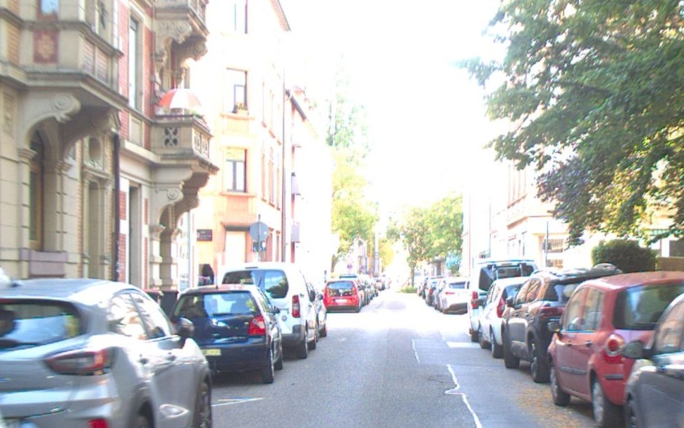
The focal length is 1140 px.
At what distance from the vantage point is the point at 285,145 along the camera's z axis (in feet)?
216

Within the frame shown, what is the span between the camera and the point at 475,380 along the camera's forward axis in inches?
676

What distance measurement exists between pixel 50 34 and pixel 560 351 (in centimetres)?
1000

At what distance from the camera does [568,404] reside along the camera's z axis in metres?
14.2

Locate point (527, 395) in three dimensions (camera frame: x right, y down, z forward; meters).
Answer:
(2.48, 2.33, 15.10)

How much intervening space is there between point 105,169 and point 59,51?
5.56 meters

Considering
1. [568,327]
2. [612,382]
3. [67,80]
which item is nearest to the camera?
[612,382]

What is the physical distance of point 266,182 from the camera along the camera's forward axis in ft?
176

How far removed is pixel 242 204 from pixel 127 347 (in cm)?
4262

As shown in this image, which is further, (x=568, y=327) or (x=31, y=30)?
(x=31, y=30)

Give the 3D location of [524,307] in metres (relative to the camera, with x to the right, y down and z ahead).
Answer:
(3.00, 1.45, 18.45)

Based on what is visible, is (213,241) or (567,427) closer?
(567,427)

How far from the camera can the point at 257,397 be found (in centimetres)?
1503

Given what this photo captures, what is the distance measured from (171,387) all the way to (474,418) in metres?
4.89

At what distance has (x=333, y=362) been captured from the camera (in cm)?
2039

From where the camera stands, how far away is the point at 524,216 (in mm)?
50286

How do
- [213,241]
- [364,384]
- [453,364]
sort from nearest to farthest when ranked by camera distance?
[364,384], [453,364], [213,241]

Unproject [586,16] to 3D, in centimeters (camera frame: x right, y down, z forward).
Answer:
(468, -360, 2174)

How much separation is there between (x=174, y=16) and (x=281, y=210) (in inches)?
1252

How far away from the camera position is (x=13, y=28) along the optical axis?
61.3 ft

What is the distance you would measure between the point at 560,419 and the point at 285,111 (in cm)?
5106

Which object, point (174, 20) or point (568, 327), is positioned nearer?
point (568, 327)

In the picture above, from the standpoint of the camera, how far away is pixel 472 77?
23.9 meters
